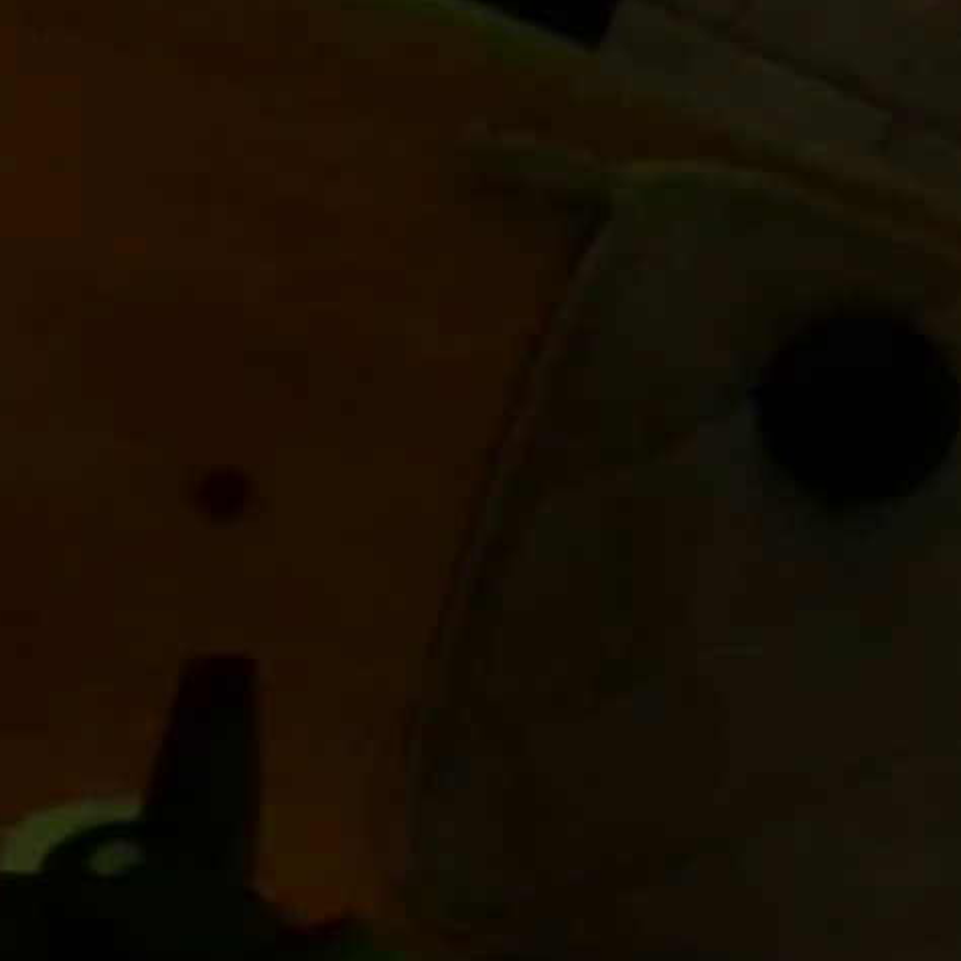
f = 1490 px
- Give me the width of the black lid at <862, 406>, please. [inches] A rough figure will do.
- 2 in
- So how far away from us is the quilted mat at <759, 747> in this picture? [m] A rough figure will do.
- 0.39 m
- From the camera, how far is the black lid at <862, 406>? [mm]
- 367 mm
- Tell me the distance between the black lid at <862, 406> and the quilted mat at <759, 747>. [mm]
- 94 mm
